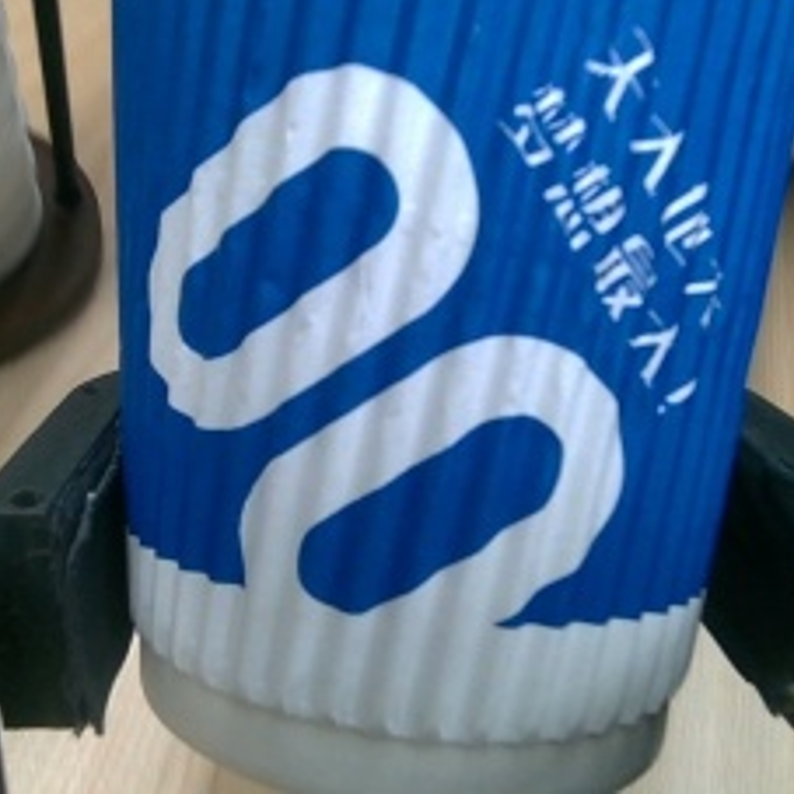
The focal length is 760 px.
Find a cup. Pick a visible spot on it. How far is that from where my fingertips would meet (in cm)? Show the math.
Where the fingertips would meet: pixel (387, 424), depth: about 11.4 cm
Cup: pixel (452, 148), depth: about 5.2 cm
Forward = object depth - fingertip depth = 5.2 - 11.4 = -6.2 cm
Right of the fingertips: about -0.1 cm
Down from the fingertips: about -2.3 cm
Total distance = sqrt(forward^2 + right^2 + down^2) = sqrt((-6.2)^2 + (-0.1)^2 + (-2.3)^2) = 6.6 cm
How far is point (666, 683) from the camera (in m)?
0.07
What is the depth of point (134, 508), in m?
0.07
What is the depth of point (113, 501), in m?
0.08
